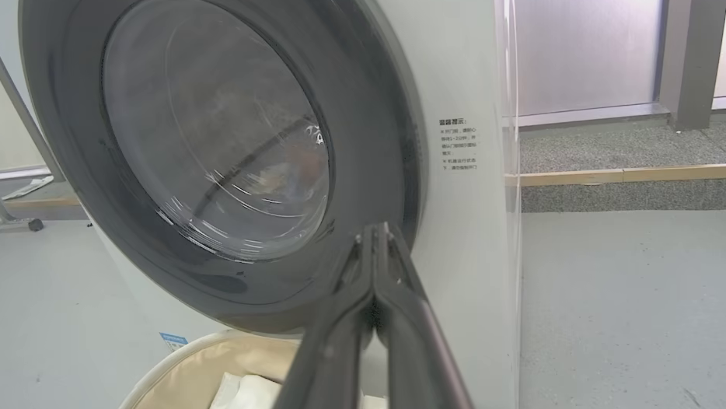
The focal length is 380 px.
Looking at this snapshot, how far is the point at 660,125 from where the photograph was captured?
3.424 feet

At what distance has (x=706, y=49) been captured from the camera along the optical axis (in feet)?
2.890

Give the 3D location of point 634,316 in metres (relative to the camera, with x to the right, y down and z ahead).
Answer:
(0.491, 0.204, 0.675)

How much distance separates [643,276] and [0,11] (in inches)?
43.72

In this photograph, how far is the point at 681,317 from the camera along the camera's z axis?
2.132ft

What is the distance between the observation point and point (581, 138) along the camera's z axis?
1.072m

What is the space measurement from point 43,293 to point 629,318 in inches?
62.54

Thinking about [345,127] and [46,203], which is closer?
[345,127]

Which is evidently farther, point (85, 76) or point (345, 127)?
point (85, 76)

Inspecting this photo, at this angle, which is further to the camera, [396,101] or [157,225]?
[157,225]

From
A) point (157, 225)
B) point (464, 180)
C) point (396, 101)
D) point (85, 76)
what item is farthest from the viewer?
point (157, 225)

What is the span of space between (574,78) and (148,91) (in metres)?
1.122

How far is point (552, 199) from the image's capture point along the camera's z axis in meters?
0.982

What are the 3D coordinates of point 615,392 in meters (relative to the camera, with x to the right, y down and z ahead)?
(0.381, 0.285, 0.569)

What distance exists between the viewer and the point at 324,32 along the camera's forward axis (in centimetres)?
27.8

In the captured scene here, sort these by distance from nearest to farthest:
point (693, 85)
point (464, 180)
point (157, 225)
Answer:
point (464, 180)
point (157, 225)
point (693, 85)

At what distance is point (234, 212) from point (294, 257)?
15.0 cm

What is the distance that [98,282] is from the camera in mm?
1215

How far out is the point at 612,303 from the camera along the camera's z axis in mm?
714

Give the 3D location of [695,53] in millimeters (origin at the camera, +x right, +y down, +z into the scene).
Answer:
(848, -384, 893)

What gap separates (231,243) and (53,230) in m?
1.638

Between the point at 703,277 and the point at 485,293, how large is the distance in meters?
0.626

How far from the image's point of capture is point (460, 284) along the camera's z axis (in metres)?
0.399
